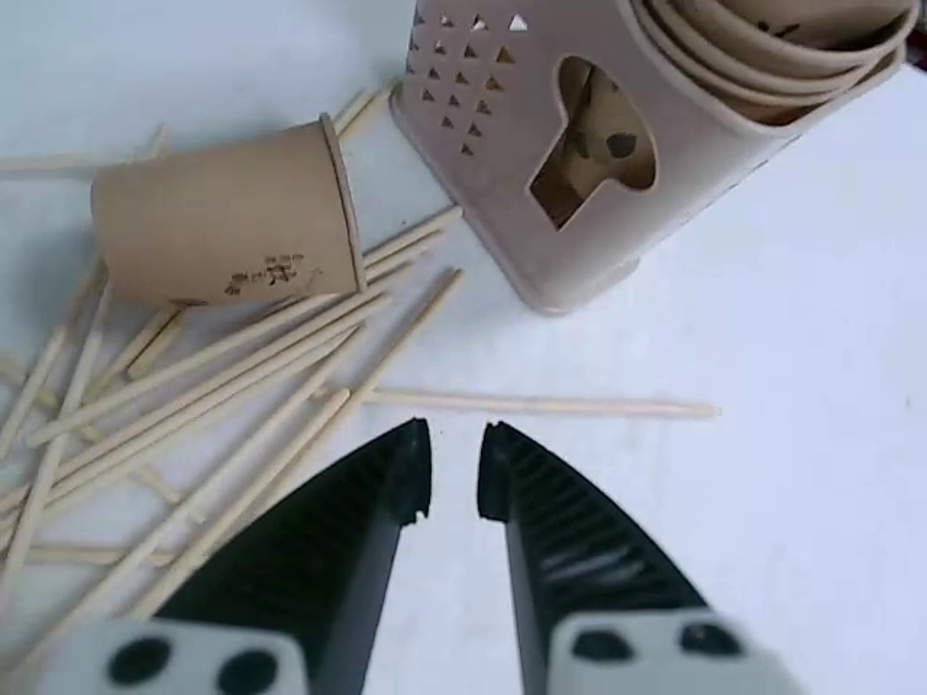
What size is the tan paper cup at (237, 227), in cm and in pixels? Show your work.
Physical size: about 8.8 cm
Edge pixels: (106, 260), (350, 199)
Size in the image = sqrt((350 - 106)^2 + (260 - 199)^2) = 252 px
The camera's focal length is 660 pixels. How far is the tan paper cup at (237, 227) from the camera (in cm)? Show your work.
Distance from the camera = focal length * physical size / size in the image = 660 * 8.8 / 252 = 23.0 cm
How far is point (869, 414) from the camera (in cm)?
33.7
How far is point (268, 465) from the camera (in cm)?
27.1
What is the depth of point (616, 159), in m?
0.219
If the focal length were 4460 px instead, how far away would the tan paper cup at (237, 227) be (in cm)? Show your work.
Distance from the camera = focal length * physical size / size in the image = 4460 * 8.8 / 252 = 155.7 cm
